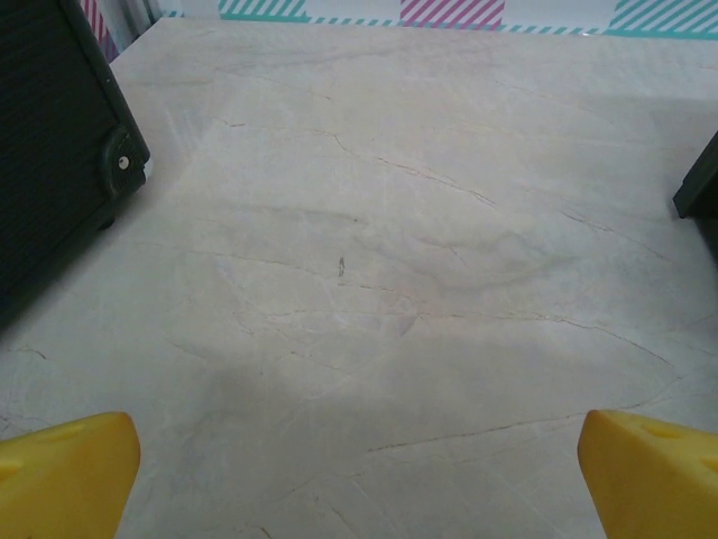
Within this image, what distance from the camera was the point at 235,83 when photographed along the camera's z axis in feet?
1.020

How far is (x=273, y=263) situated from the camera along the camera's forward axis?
0.669 feet

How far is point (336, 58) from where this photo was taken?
0.328 metres

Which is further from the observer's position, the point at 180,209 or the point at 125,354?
the point at 180,209

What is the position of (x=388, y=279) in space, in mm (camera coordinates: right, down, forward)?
(16, 4, 195)

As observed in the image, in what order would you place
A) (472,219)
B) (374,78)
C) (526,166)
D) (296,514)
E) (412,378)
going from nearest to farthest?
(296,514)
(412,378)
(472,219)
(526,166)
(374,78)

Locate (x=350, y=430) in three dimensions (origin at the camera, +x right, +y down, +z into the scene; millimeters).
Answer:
(-1, 56, 154)

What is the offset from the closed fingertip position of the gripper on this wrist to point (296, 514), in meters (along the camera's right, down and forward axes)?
(-0.018, 0.041, 0.045)

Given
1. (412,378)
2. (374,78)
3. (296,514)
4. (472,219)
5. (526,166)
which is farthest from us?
(374,78)

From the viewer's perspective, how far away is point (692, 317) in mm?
176

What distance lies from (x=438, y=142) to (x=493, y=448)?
17.4 centimetres

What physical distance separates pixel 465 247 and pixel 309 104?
15.3 centimetres

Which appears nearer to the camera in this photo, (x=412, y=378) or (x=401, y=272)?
(x=412, y=378)

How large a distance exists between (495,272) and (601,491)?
0.389 feet

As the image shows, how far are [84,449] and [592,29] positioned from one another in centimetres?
44.3

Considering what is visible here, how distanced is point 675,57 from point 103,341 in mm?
401

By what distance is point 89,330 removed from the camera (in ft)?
0.606

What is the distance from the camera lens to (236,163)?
0.828 feet

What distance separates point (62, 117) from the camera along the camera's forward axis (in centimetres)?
17.7

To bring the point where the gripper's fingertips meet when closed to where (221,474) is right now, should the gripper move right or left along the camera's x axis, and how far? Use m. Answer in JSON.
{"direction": "left", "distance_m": 0.045}

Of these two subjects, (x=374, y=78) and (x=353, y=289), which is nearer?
(x=353, y=289)

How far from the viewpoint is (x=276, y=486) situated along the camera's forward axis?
0.469 ft

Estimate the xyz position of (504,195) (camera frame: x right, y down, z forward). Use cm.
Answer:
(7.8, -3.8, 22.6)

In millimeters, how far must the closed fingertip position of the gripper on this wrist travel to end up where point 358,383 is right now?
72

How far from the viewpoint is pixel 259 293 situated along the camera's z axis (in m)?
0.193

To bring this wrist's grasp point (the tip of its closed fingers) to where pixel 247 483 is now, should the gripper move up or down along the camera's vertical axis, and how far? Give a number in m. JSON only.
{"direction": "down", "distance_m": 0.035}

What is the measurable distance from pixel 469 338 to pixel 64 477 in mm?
140
